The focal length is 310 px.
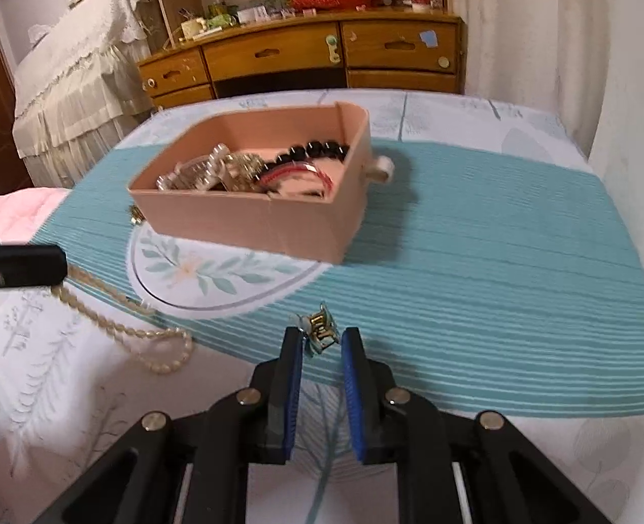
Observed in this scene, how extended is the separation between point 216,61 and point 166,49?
1.048ft

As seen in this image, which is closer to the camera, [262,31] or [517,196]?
[517,196]

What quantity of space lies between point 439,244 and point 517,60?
486 mm

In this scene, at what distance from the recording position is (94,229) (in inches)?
10.29

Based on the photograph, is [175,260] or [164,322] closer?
[164,322]

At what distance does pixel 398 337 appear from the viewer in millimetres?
152

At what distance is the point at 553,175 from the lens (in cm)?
21.6

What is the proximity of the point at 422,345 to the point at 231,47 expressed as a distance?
3.475ft

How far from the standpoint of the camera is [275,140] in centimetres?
27.9

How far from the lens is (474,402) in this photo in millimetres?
123

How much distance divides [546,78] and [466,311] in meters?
0.46

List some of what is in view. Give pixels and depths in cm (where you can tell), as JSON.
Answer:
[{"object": "pink box", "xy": [239, 225], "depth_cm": 19.0}, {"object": "cloth-covered table", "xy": [498, 260], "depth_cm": 17.1}, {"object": "pearl necklace", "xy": [111, 326]}, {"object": "small gold clip", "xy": [320, 329], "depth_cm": 12.7}, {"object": "wooden dresser", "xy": [300, 57], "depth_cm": 80.5}, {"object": "curtain", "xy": [574, 32]}]

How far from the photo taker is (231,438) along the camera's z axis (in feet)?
0.21

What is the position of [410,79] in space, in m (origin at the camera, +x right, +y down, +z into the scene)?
(0.260, -0.532, 0.773)

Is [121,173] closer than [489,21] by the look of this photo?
Yes

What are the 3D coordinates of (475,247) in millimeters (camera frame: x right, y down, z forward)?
(97, -9, 180)

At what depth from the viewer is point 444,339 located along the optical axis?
14.7 centimetres

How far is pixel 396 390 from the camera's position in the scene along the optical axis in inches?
3.28
